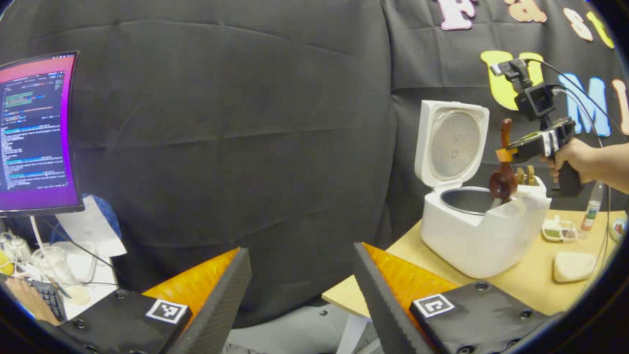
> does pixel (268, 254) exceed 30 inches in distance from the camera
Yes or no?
yes
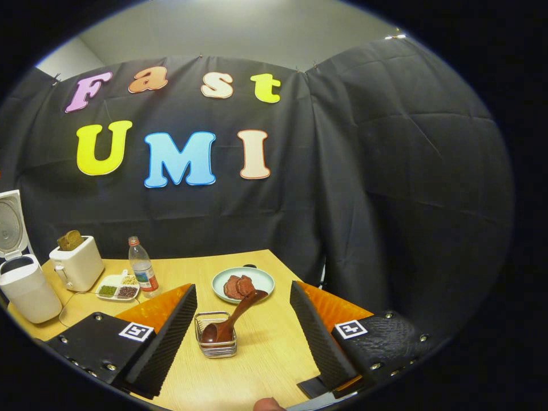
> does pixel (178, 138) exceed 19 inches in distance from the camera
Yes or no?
yes
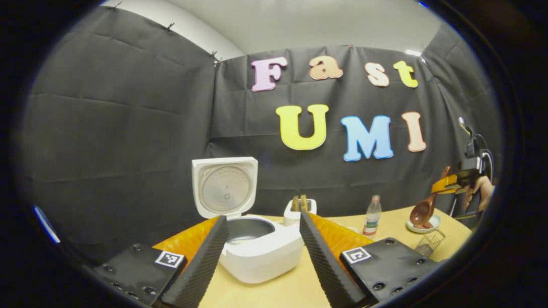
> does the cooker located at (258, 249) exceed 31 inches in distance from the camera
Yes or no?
no
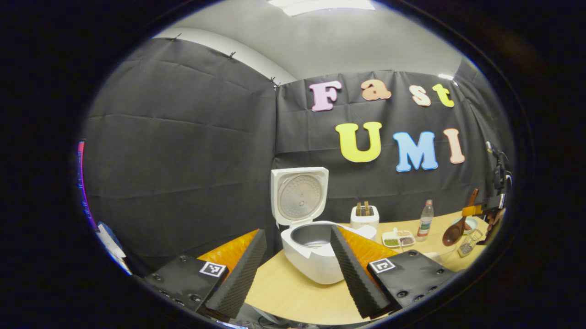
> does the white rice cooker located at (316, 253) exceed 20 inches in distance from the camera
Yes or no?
no
